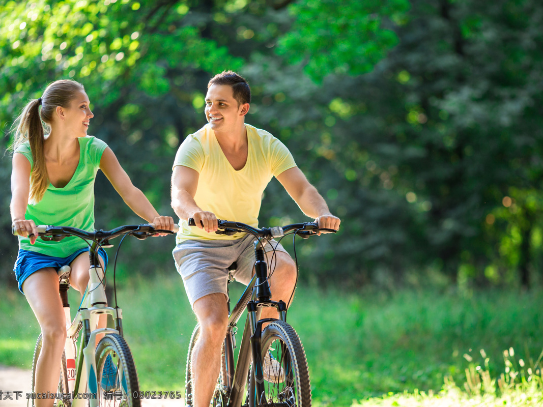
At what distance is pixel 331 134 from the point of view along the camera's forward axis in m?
27.7

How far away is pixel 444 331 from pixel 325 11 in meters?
4.69

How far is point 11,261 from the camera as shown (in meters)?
28.2

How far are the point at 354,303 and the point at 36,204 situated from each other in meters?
15.2

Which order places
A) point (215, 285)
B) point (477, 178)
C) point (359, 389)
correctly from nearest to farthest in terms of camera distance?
point (215, 285) → point (359, 389) → point (477, 178)

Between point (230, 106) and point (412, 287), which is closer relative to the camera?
point (230, 106)

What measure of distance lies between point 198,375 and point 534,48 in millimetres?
18976

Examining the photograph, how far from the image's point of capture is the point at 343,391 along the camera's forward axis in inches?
487

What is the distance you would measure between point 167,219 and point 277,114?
2105cm

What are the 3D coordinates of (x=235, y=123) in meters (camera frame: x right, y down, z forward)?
(-0.21, -0.47, 7.14)

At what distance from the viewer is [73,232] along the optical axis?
6.16 meters

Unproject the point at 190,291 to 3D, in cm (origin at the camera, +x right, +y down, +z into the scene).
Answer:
(-46, 50, 686)

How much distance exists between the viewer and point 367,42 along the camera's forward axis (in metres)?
17.2

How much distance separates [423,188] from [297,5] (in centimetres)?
1153

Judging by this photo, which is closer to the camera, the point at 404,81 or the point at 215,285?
the point at 215,285

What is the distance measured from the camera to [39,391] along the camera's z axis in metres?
6.72

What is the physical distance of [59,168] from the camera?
7.20 m

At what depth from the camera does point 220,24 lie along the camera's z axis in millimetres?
27467

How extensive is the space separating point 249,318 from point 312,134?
2140 centimetres

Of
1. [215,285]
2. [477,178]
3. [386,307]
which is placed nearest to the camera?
[215,285]

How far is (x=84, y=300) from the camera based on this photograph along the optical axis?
6.58 meters

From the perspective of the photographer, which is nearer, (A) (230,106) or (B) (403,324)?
(A) (230,106)

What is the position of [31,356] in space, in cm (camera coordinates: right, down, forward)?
(-312, 199, 1587)
